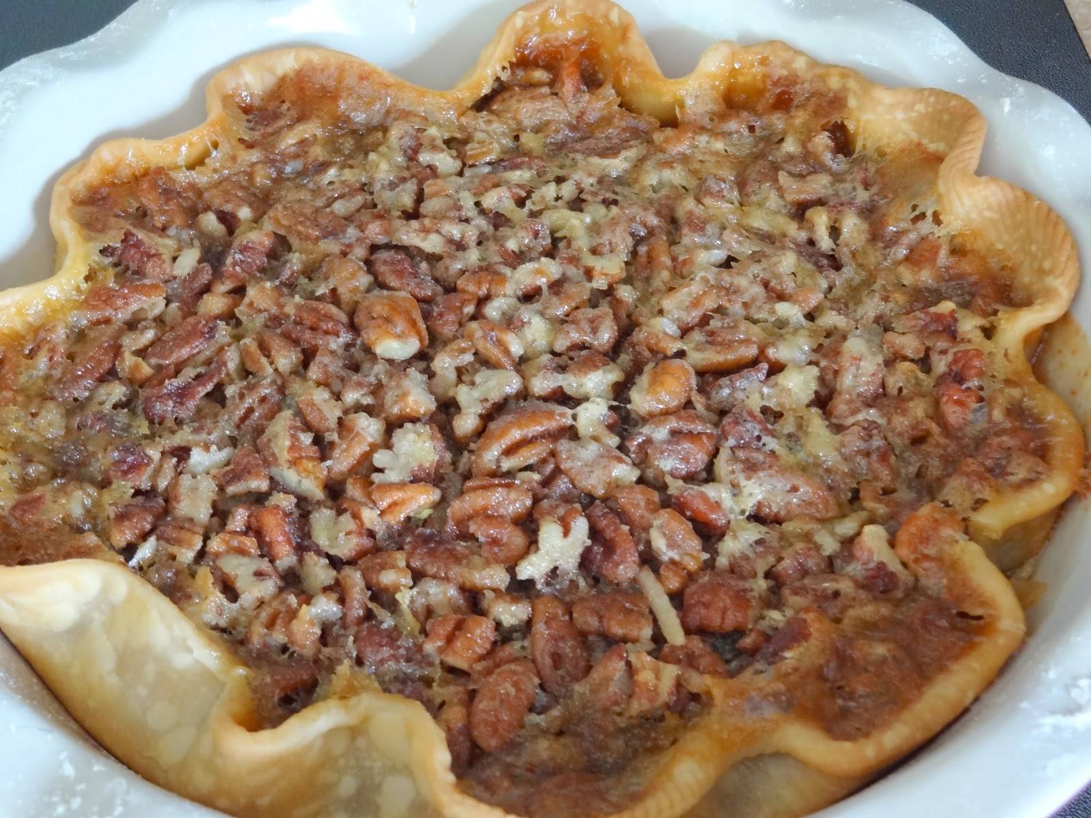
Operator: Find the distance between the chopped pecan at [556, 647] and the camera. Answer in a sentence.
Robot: The chopped pecan at [556, 647] is at a depth of 291 mm.
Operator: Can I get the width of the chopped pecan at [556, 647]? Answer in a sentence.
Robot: Side to side, the width of the chopped pecan at [556, 647] is about 11 mm.
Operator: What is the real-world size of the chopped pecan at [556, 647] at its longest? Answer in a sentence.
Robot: A ruler laid along the chopped pecan at [556, 647] would read about 20 mm.
